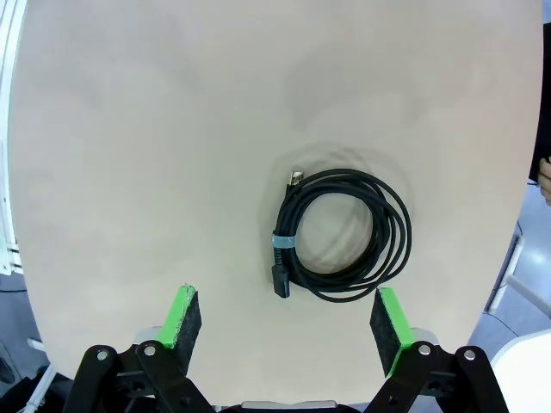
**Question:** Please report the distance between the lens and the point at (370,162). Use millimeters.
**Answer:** Looks like 277 millimeters.

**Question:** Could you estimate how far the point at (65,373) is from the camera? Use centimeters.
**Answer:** 32.9 centimeters.

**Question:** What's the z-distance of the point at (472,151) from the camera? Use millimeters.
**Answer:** Close to 285 millimeters.

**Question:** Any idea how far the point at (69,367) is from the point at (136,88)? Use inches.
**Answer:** 14.7 inches or so.

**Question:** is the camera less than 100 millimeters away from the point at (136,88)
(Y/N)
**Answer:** N

